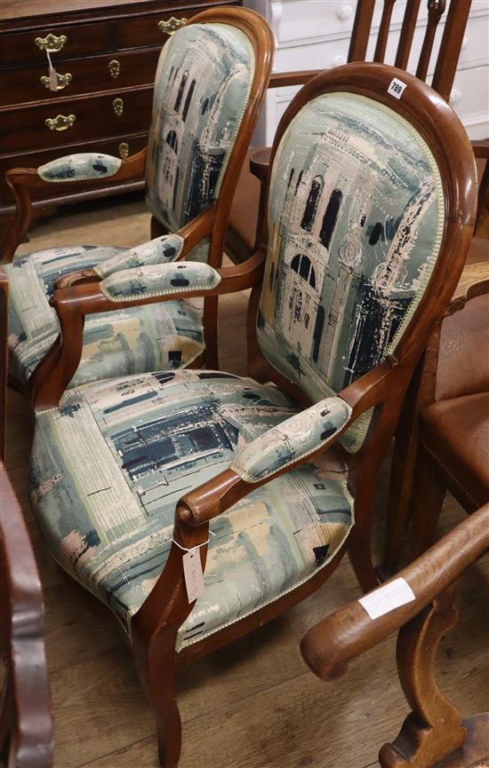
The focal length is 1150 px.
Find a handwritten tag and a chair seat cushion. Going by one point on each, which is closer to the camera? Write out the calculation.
Handwritten tag: pixel (388, 598), depth: about 136.6 cm
Chair seat cushion: pixel (164, 466), depth: about 182.4 cm
Depths: 136.6 < 182.4
Closer: handwritten tag
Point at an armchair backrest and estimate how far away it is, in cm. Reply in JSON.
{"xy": [360, 225], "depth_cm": 171.1}
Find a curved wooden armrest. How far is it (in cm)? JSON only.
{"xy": [239, 486], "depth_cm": 160.3}
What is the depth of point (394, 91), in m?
1.679
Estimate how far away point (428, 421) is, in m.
1.921
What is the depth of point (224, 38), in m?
2.160
